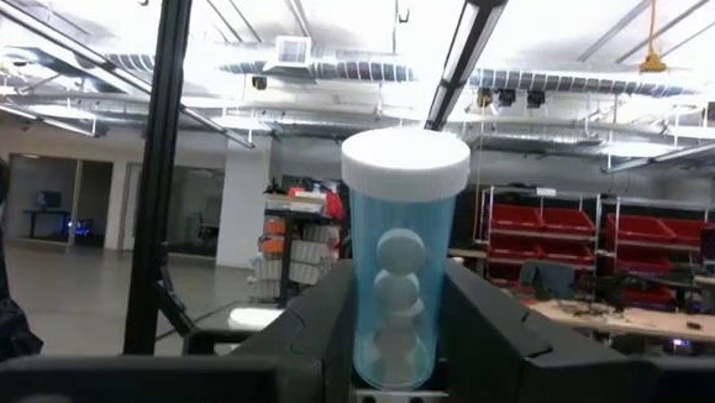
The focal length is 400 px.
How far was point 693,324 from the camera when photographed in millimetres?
2229

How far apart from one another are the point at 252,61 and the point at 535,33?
2.492 metres

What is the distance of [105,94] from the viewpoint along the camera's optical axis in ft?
15.444

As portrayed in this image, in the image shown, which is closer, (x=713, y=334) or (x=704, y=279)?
(x=713, y=334)

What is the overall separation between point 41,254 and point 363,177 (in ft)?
21.335

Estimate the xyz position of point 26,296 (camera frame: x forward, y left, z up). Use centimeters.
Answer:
(367.8, 311.3, -88.8)

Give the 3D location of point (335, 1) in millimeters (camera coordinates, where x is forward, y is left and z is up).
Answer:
(3166, 176, 1576)

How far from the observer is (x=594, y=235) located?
4.169m

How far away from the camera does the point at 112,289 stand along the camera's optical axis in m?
4.147

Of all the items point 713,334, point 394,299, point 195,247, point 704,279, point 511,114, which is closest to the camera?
point 394,299

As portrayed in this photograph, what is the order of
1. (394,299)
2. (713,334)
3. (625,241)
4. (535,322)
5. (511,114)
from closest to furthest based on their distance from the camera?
(535,322), (394,299), (713,334), (625,241), (511,114)

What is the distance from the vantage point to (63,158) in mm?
4895

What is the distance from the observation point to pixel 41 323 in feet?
10.089

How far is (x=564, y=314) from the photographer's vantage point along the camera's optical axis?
7.404ft

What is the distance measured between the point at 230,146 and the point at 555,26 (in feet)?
12.306

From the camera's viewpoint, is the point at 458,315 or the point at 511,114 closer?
the point at 458,315

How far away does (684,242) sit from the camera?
3809 millimetres

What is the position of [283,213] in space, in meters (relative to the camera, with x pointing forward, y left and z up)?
(2.798, 0.519, -0.083)

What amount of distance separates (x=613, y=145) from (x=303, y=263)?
152.65 inches

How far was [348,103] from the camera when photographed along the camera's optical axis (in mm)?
4758

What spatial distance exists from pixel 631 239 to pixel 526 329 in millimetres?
4757

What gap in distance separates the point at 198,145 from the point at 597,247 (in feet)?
15.573

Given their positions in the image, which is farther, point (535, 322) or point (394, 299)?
point (394, 299)
